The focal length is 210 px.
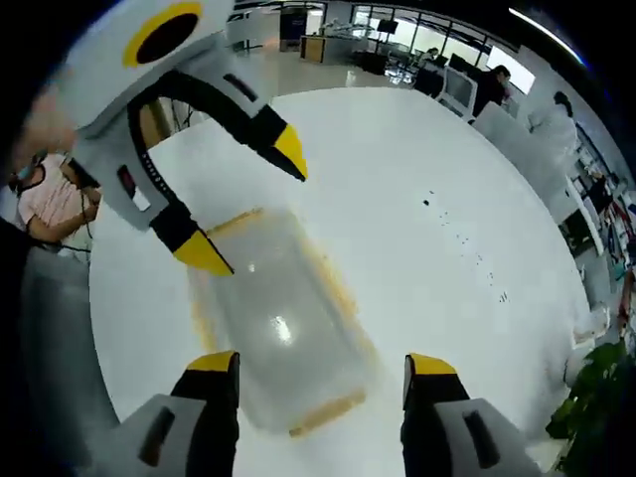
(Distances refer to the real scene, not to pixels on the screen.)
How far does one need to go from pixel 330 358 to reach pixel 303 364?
0.028m

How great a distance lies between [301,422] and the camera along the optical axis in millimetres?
161

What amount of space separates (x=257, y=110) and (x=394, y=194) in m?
0.257

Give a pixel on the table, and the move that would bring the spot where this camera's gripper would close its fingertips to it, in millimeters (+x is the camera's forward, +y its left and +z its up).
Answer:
(427, 159), offset (235, -215, 255)

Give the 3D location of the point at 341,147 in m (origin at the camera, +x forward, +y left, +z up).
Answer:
(0.350, -0.041, 0.199)

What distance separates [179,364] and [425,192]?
0.433 m

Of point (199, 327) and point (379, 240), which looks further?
point (379, 240)

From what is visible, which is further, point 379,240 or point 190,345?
point 379,240

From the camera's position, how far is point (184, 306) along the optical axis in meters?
0.206

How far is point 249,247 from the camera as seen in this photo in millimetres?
246

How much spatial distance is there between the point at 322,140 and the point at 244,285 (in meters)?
0.300

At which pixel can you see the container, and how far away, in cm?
(278, 318), 21.1 cm

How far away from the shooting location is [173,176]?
0.305 metres

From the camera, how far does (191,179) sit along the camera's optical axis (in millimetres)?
300

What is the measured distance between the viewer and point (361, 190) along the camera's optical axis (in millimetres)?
300

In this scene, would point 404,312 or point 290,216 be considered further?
point 290,216

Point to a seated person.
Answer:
[60,199]

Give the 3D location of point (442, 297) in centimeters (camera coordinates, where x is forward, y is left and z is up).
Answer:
(23.1, -15.7, -5.5)

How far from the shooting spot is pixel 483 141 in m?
0.493

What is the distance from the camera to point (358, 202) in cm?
28.9
